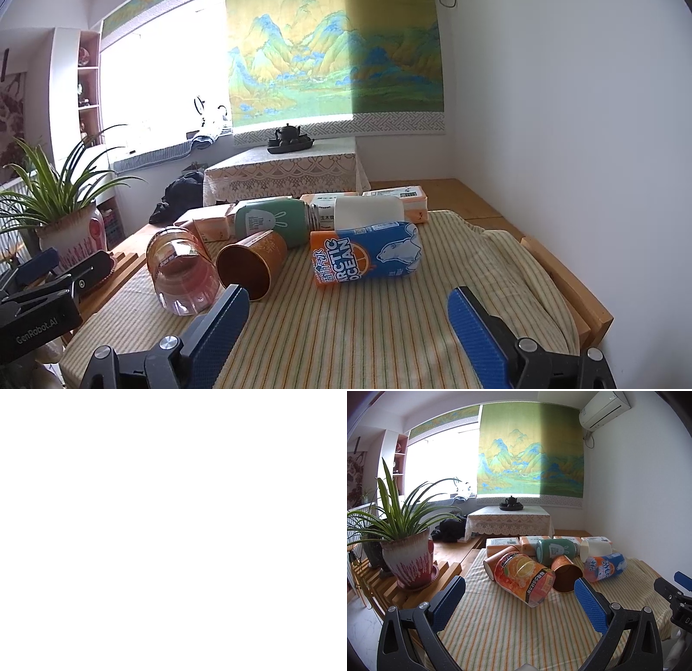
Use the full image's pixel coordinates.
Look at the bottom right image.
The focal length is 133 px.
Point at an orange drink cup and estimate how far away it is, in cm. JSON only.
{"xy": [524, 578], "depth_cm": 21.3}
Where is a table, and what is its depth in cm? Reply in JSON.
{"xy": [498, 628], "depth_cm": 18.3}
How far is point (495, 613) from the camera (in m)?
0.21
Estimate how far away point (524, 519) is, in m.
1.08
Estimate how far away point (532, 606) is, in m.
0.23
